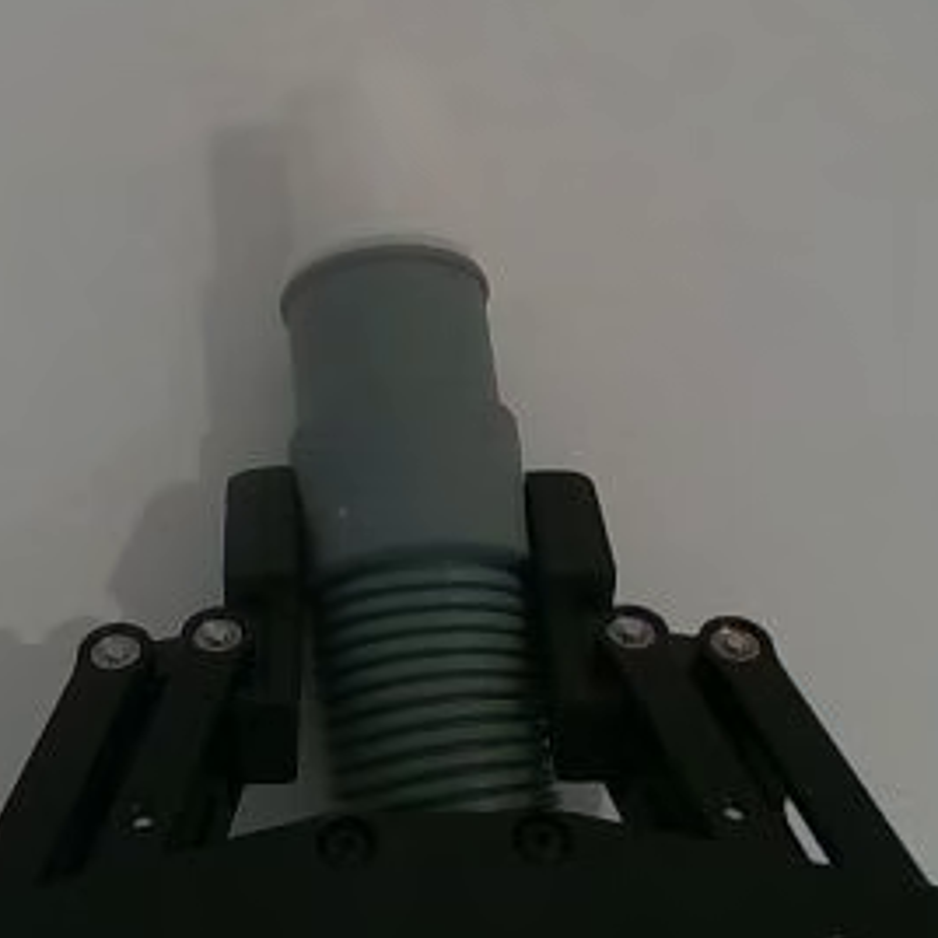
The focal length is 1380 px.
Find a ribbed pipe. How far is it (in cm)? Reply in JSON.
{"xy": [425, 645], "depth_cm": 14.4}
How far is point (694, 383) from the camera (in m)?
0.16
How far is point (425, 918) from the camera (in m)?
0.10
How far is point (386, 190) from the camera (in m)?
0.17
